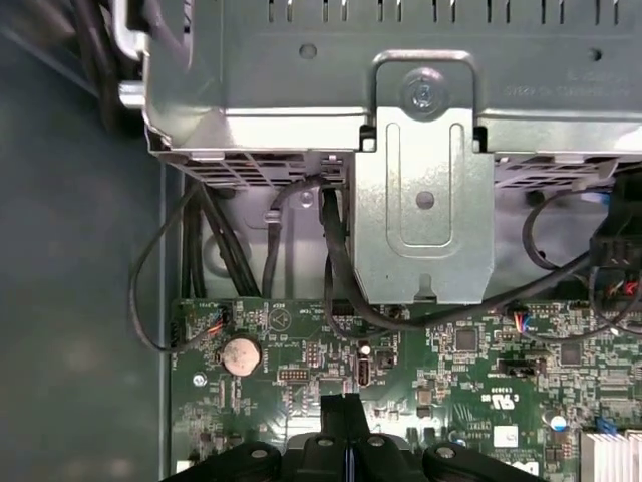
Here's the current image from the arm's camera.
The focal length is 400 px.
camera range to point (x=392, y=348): 8.6 inches
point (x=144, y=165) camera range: 7.5 inches
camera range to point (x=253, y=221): 9.3 inches
